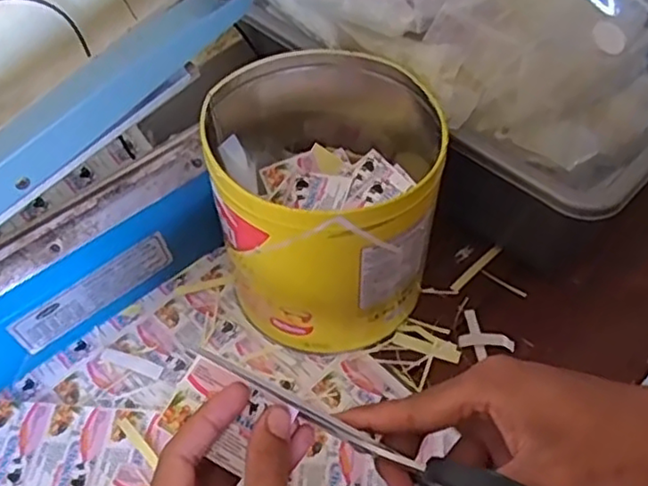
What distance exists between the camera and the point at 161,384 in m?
0.474

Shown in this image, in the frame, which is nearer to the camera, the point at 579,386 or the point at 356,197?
the point at 579,386

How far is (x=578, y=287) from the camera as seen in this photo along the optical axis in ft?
1.662

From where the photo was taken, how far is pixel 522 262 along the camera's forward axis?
51.6 centimetres

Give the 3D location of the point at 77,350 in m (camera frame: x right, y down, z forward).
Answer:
(-0.187, 0.082, 0.496)

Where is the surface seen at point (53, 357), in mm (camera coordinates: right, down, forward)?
(-203, 86, 493)

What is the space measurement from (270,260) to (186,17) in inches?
6.81

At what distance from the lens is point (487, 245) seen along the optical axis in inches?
20.77

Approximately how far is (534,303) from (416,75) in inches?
7.76

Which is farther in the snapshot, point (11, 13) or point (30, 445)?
point (11, 13)

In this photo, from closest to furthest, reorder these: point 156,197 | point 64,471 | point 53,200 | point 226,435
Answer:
point 226,435 → point 64,471 → point 156,197 → point 53,200

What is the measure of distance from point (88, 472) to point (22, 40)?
343 millimetres

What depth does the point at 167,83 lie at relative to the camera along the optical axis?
1.487ft

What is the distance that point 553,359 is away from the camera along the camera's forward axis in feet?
1.558

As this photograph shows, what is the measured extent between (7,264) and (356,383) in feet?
0.833

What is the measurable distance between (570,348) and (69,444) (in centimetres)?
36.2

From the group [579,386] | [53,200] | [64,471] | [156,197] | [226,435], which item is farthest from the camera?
[53,200]

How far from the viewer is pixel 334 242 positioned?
0.376 meters

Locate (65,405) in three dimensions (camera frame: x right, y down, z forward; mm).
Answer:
(-184, 116, 466)

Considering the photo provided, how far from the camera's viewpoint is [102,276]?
0.484m

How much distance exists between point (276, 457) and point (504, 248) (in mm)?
282

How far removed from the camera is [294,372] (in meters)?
0.472
